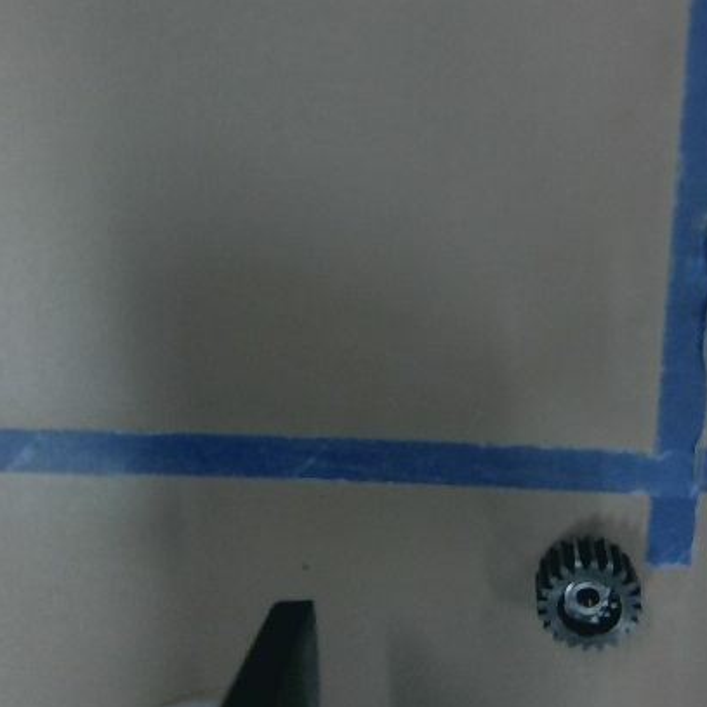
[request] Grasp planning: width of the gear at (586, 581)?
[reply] Roughly 2 centimetres.
